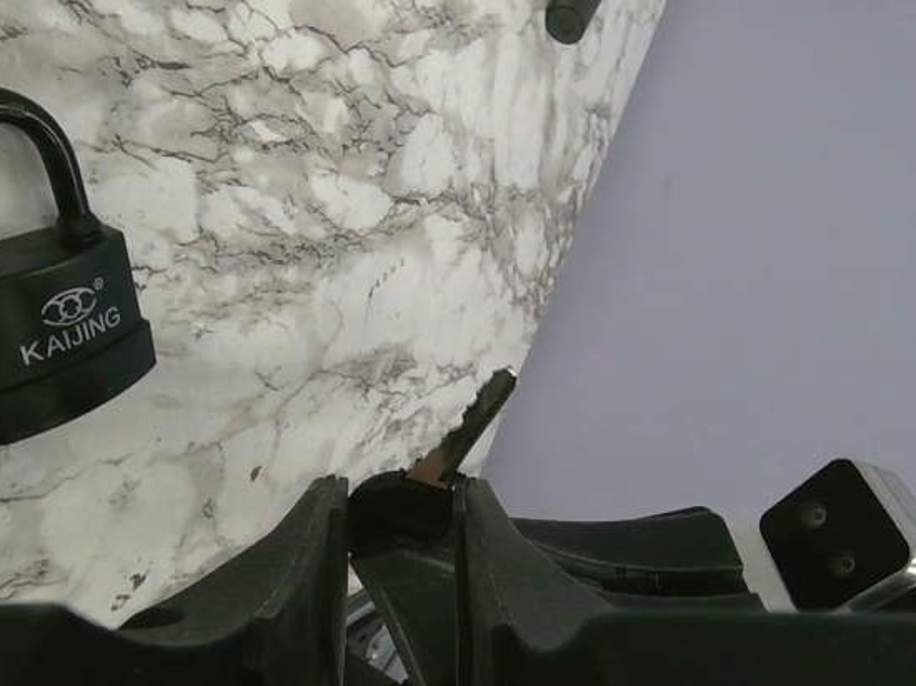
Listing the black padlock and the tiny thin metal key at x=437, y=470 by position from left to right, someone accidentally reversed the order. Which ended up first, the black padlock or the tiny thin metal key at x=437, y=470? Format: JSON -> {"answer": "the tiny thin metal key"}
If you stood opposite the camera facing the lens, which side is the black padlock on, right or left? Format: JSON -> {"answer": "right"}
